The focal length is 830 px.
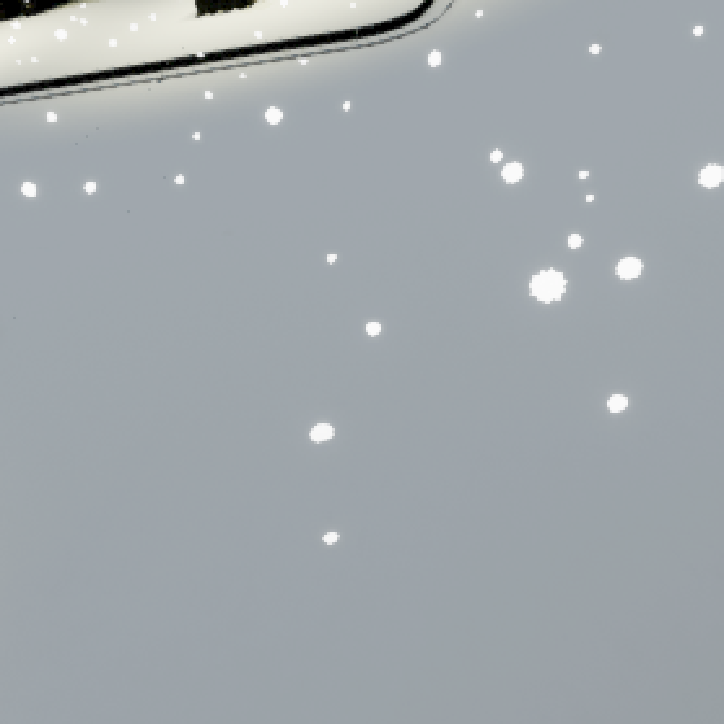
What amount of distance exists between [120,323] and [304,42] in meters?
10.6

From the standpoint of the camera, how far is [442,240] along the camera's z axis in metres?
9.42

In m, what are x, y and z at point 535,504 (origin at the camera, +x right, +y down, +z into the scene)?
(1.17, 0.99, 5.58)

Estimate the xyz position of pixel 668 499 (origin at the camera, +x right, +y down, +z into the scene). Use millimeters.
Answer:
(1980, 922, 5391)

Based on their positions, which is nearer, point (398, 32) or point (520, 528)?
point (520, 528)

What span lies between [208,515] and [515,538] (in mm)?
2313

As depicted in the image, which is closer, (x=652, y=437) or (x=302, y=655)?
(x=302, y=655)

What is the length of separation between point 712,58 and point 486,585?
10090mm

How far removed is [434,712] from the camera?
14.1 feet

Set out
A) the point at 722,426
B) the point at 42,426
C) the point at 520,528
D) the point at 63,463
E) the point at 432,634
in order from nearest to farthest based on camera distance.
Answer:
the point at 432,634 → the point at 520,528 → the point at 722,426 → the point at 63,463 → the point at 42,426

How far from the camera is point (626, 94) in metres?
12.0

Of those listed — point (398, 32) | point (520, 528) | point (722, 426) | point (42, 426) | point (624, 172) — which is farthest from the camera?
point (398, 32)

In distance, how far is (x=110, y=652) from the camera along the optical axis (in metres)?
5.13

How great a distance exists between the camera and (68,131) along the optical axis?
55.5ft

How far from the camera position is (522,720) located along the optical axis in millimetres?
4167

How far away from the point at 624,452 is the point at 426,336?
7.95 feet

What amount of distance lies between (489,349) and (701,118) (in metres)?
5.29

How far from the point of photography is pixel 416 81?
1467cm

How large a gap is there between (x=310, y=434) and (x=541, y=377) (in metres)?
1.95

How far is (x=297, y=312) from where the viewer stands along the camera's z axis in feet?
28.4

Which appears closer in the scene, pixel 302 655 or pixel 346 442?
pixel 302 655

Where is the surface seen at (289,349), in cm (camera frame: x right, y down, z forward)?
(-71, -7, 805)

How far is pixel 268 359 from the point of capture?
7.96m
